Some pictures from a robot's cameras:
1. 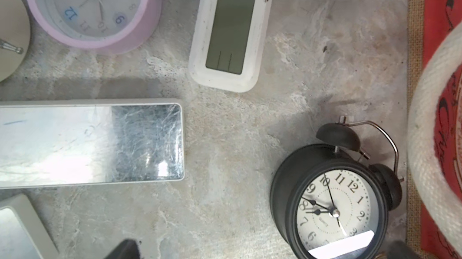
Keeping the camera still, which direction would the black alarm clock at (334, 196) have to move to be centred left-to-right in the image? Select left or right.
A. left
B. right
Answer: A
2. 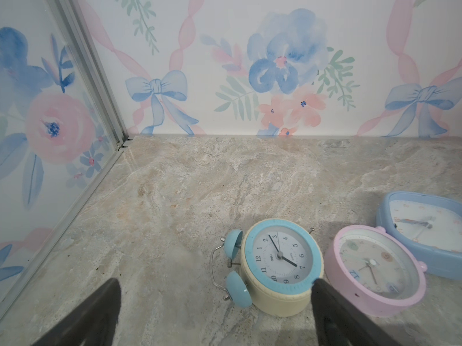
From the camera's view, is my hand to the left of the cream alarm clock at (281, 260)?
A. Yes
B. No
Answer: A
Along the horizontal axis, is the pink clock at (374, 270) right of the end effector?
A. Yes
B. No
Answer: A
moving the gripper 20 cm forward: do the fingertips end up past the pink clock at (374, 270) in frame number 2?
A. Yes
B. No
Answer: A
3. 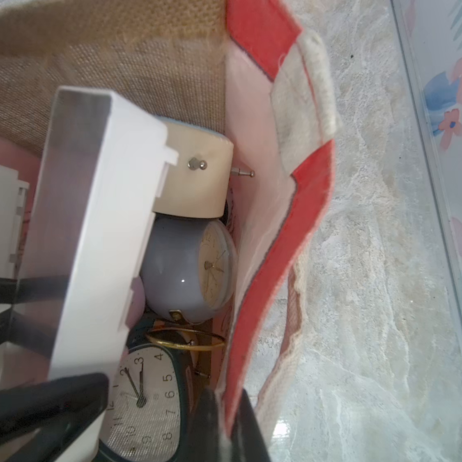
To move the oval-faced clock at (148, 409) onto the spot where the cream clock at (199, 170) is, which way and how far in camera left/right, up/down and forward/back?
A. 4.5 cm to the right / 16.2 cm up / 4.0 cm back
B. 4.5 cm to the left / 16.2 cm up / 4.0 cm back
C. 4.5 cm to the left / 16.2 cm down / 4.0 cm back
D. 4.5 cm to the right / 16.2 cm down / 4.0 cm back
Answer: A
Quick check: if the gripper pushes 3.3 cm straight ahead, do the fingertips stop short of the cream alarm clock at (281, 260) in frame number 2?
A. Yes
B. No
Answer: A
